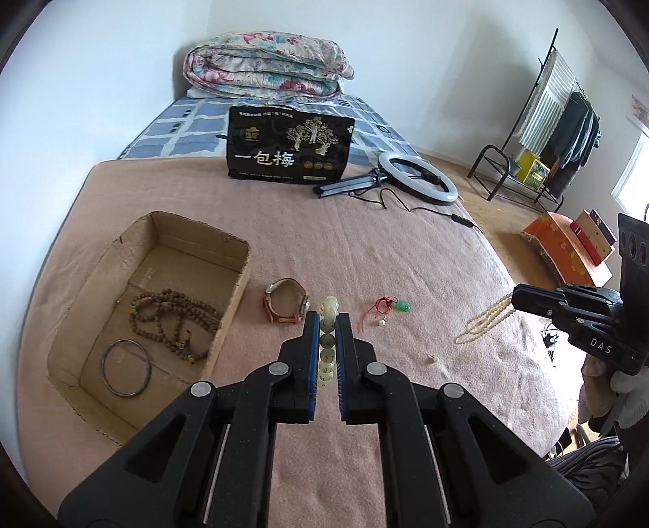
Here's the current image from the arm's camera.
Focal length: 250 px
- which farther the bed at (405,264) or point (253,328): bed at (405,264)
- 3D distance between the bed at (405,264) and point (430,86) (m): 1.681
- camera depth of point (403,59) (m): 1.217
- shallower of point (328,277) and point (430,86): point (328,277)
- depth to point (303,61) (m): 0.807
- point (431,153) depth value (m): 1.845
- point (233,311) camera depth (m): 0.255
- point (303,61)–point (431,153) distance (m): 1.429
